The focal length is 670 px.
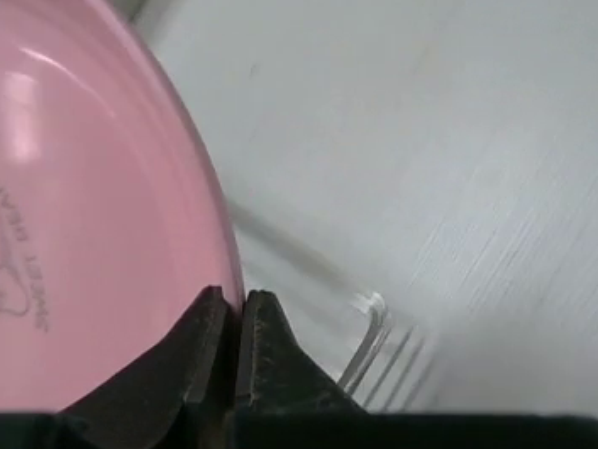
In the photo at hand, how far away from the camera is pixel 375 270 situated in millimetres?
538

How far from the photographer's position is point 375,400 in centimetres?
51.6

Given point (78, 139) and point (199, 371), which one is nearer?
point (199, 371)

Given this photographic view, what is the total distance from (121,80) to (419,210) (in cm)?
39.9

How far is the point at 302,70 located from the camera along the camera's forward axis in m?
0.608

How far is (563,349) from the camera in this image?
0.466 m

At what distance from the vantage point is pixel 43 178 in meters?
0.177

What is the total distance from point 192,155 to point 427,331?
0.410m

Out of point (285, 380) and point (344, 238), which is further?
point (344, 238)

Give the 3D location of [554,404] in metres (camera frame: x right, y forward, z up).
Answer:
(0.174, 0.461, -0.123)

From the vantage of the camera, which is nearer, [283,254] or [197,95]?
[283,254]

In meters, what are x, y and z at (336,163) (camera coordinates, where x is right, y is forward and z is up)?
(0.031, 0.573, 0.052)

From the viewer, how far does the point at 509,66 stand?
1.718 ft

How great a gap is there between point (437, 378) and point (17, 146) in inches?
15.41

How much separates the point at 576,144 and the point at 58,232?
16.31 inches

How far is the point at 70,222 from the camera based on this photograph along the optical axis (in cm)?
17.5

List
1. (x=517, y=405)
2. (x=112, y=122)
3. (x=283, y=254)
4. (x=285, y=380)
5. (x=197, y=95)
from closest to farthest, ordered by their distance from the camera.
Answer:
1. (x=285, y=380)
2. (x=112, y=122)
3. (x=517, y=405)
4. (x=283, y=254)
5. (x=197, y=95)

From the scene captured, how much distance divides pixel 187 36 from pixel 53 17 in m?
0.537

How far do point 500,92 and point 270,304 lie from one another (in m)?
0.441

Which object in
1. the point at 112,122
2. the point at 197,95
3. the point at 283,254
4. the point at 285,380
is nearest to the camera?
the point at 285,380

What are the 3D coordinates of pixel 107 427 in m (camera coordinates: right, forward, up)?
(-0.021, 0.072, -0.023)

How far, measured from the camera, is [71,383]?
0.183 metres

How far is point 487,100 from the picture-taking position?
20.70 inches
